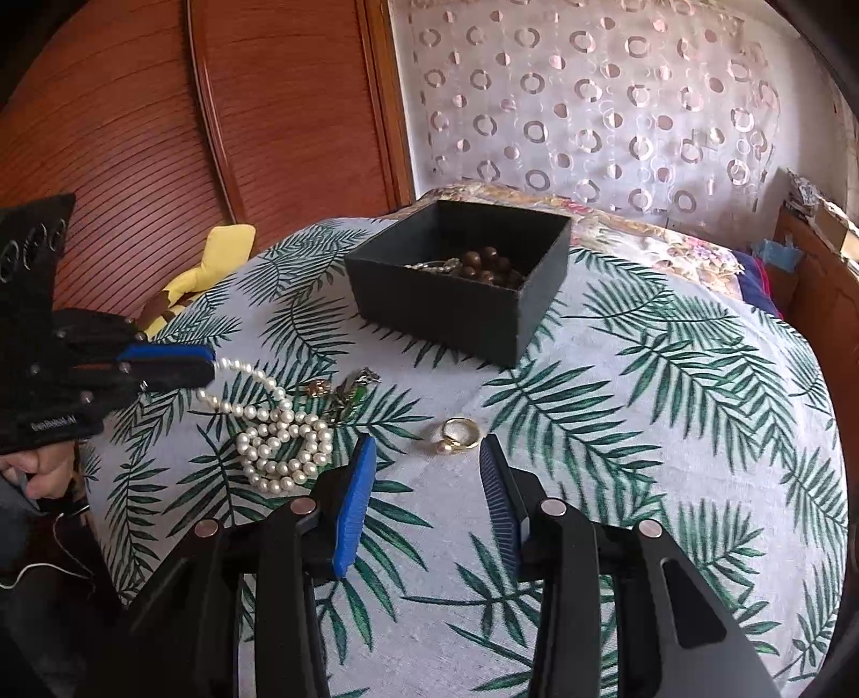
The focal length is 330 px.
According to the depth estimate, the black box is 7 inches from the camera.
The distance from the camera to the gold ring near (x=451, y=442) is 6 inches.
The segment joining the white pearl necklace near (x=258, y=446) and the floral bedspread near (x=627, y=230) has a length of 51 inches.
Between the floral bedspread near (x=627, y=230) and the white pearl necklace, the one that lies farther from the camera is the floral bedspread.
